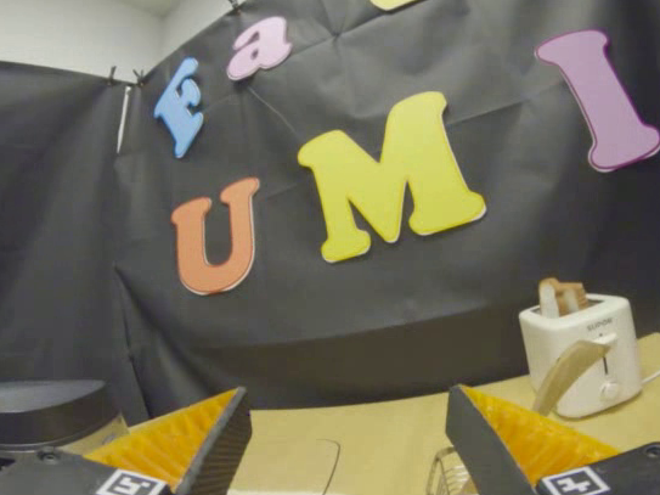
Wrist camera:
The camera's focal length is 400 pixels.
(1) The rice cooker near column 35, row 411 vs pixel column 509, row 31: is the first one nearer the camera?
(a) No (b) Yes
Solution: b
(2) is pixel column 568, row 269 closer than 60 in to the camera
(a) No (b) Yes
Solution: b
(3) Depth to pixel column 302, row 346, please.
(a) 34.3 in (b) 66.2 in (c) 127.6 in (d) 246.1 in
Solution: a
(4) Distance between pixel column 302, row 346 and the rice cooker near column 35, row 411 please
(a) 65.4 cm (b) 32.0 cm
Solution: a
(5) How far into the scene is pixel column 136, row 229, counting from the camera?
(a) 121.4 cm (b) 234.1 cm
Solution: a
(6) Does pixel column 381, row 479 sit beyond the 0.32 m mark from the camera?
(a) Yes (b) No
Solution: a
